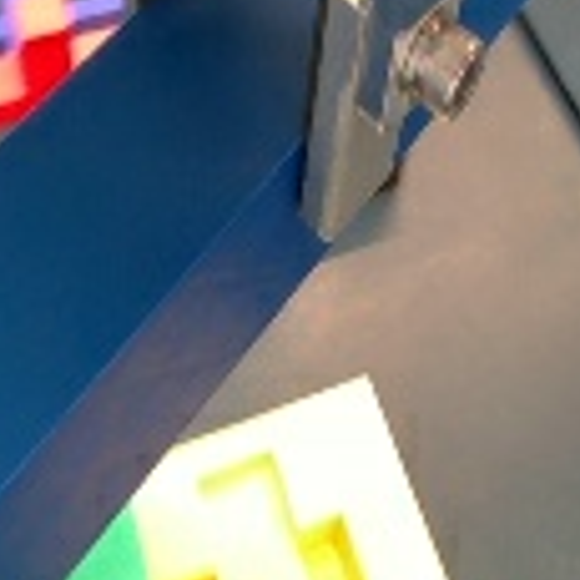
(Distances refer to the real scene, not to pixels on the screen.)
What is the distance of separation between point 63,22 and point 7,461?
35.7cm

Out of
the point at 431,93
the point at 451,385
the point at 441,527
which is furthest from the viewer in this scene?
the point at 451,385

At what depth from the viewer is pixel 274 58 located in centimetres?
15.4

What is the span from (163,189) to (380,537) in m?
0.265

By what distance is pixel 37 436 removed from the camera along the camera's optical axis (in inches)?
4.69

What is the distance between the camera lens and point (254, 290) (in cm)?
15.8

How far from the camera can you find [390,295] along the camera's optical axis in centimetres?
50.4

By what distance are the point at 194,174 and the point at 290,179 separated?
0.019m

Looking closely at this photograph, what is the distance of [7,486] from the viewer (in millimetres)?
116

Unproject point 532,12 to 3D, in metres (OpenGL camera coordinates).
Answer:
(0.184, 0.160, -0.622)

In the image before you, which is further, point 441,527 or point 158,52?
point 441,527

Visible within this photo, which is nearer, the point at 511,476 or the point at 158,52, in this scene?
the point at 158,52

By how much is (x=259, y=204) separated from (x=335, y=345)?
343mm

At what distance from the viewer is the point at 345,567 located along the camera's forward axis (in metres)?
0.383

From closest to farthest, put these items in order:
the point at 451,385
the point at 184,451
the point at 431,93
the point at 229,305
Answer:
the point at 431,93, the point at 229,305, the point at 184,451, the point at 451,385

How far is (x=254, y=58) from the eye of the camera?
0.506ft

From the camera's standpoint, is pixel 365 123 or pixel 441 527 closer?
pixel 365 123

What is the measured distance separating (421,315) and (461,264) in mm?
43

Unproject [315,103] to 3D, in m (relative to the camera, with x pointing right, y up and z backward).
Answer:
(0.004, 0.025, -0.139)

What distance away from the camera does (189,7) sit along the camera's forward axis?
0.519ft

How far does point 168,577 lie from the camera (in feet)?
1.168

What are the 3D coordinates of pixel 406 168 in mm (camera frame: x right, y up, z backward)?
(78, 62, -552)

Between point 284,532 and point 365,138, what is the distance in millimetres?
257
